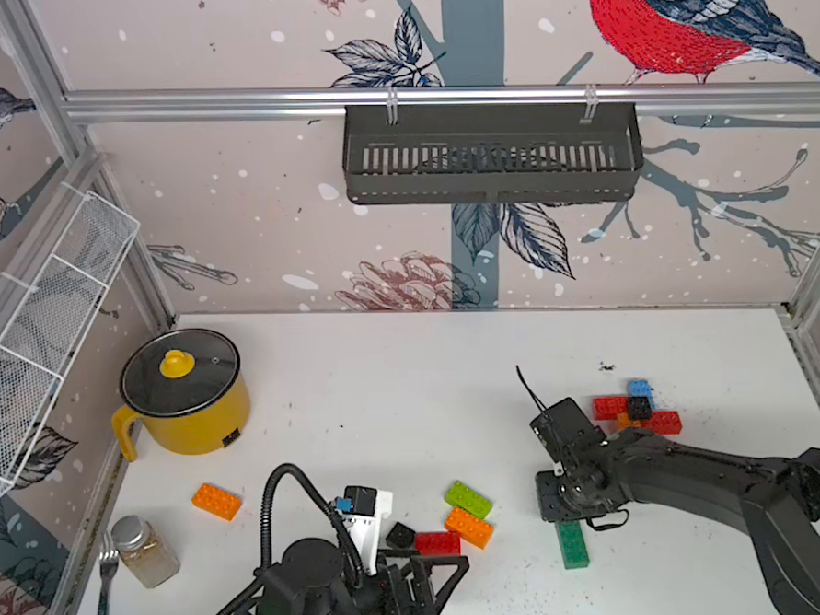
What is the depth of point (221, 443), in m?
1.034
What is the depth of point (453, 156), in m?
1.073
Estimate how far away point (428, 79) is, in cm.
95.6
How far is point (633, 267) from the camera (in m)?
1.203
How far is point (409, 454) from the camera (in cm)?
104.4
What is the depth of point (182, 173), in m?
1.056
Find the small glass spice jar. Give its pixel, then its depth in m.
(144, 552), 0.853 m
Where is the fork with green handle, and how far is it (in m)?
(107, 562), 0.925 m
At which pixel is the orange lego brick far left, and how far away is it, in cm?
(228, 507), 96.8 cm
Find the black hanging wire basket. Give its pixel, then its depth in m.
(405, 154), 1.078 m
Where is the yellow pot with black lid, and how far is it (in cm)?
(184, 389), 98.6 cm
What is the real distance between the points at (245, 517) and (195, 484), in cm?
9.8
